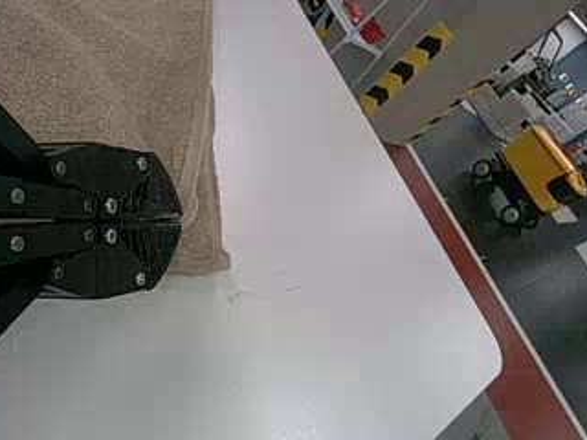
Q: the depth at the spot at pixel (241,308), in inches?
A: Roughly 9.7 inches
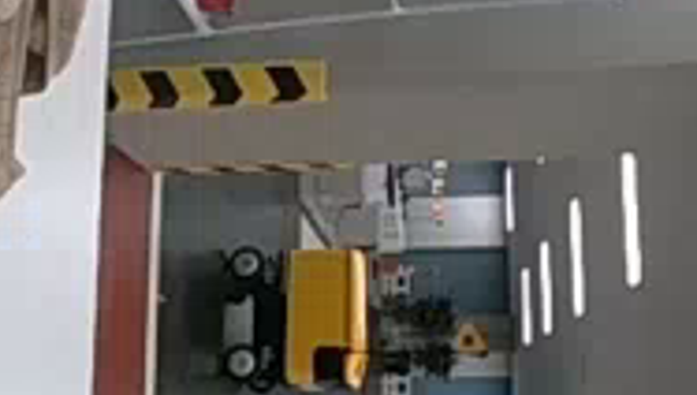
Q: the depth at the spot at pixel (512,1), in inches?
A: Roughly 88.8 inches
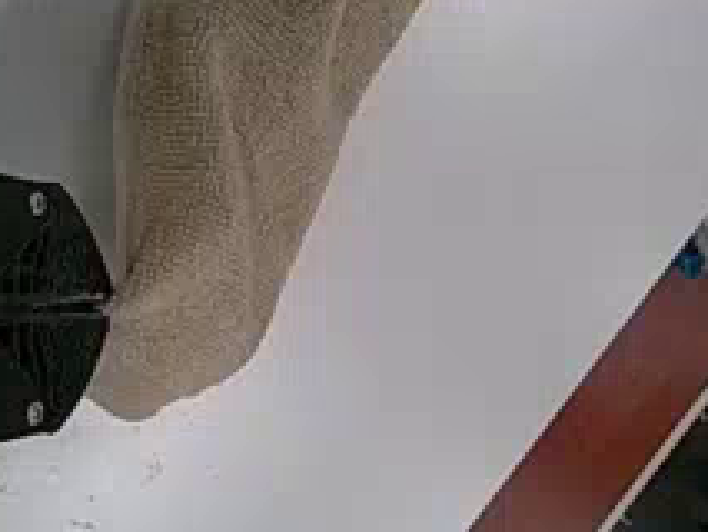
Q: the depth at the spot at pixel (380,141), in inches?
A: Roughly 12.2 inches
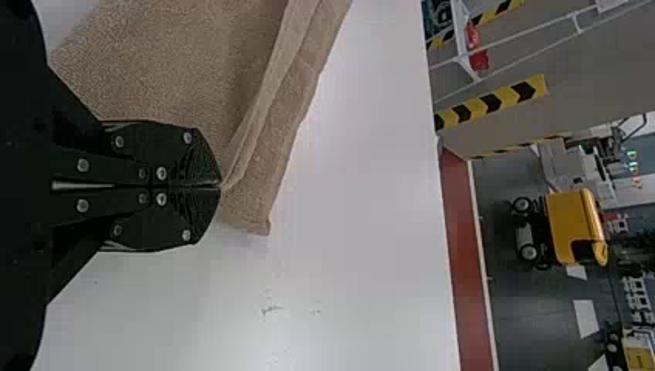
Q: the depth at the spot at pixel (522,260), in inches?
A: Roughly 143.9 inches
